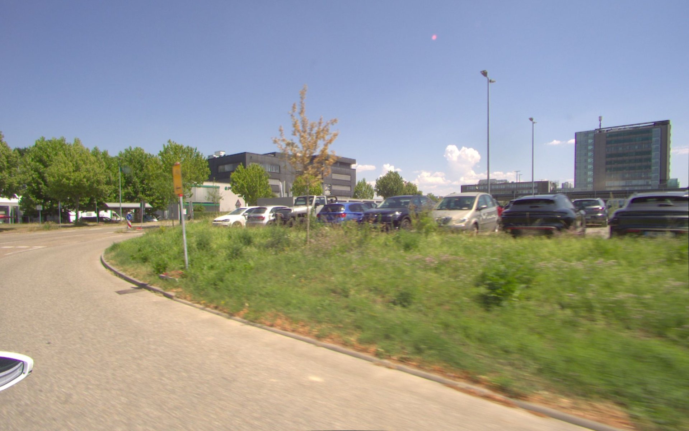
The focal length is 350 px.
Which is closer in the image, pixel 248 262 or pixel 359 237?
pixel 248 262

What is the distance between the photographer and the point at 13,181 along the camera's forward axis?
111ft

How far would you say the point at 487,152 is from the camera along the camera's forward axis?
2551 centimetres

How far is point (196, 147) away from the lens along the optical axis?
4108 cm

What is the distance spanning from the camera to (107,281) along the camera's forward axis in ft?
29.3

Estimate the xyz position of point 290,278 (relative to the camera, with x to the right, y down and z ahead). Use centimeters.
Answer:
(-110, 108, 707)

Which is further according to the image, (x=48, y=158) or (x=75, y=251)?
(x=48, y=158)

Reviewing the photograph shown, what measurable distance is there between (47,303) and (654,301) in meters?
9.54

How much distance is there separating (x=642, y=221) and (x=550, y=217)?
73.1 inches

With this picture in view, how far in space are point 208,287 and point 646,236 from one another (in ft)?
30.7

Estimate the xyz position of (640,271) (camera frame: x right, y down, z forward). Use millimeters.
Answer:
(4555, 730, 5435)

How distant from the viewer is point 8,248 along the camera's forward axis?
1862 cm

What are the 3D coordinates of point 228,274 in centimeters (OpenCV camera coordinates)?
(-250, 107, 755)

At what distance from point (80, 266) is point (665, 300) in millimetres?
14917

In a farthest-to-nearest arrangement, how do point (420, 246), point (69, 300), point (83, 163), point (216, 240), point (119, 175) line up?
point (119, 175) → point (83, 163) → point (216, 240) → point (420, 246) → point (69, 300)

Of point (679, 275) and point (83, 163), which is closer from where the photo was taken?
point (679, 275)

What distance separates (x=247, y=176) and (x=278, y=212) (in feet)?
124

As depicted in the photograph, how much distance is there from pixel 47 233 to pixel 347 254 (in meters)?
32.8

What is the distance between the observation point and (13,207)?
62.9 m

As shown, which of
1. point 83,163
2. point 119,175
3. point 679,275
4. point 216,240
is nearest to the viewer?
point 679,275

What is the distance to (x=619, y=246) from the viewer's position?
7050 millimetres

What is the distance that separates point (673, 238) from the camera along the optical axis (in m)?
7.58

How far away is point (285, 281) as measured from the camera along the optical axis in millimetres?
6919
